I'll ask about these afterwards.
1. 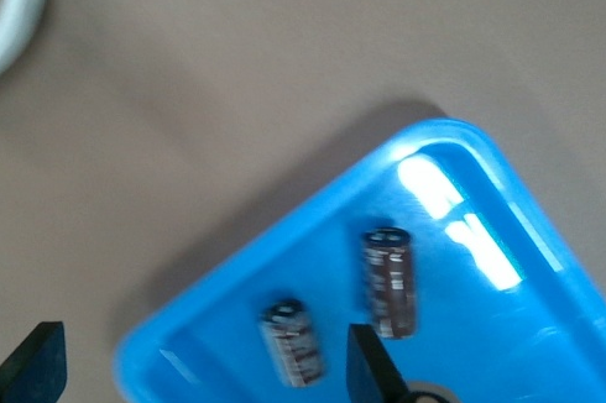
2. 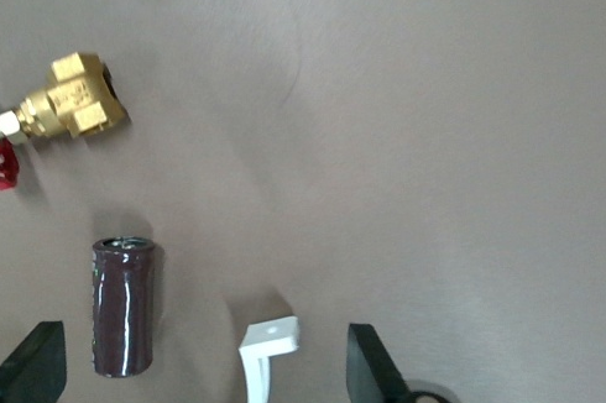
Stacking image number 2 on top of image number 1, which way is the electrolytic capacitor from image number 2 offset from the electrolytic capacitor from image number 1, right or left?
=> left
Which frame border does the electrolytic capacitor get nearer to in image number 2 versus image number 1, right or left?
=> left
